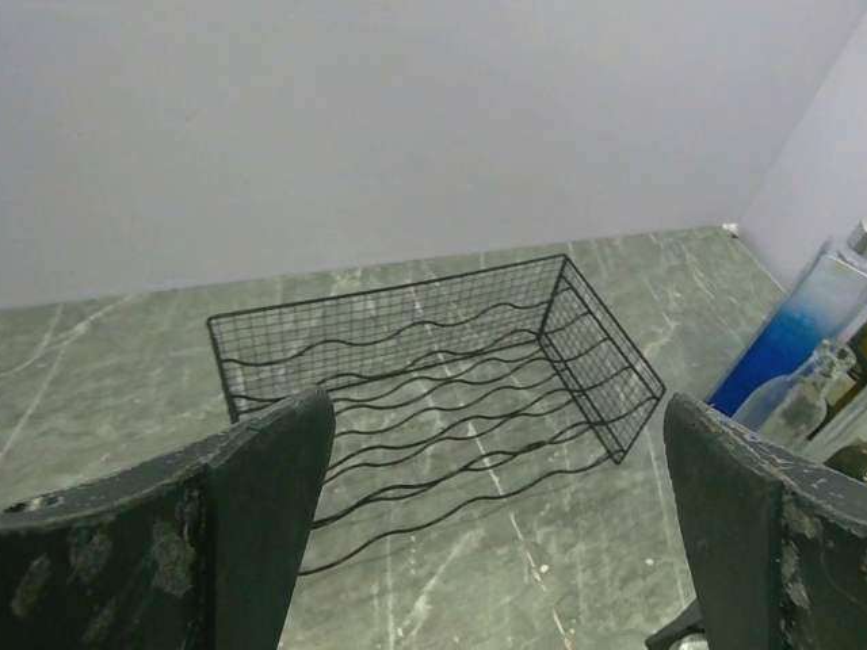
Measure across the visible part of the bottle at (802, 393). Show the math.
True size ≈ 4.7 cm
Endpoints: (783, 376), (824, 413)
Size in the image = √((824 − 783)² + (413 − 376)²) = 55 px
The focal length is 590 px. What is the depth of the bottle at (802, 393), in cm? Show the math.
Distance = focal length × true size / size in the image = 590 × 4.7 / 55 = 50.4 cm
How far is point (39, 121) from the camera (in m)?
0.520
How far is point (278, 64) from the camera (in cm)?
56.6
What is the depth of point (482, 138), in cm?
72.7
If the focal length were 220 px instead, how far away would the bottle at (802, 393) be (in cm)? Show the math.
Distance = focal length × true size / size in the image = 220 × 4.7 / 55 = 18.8 cm
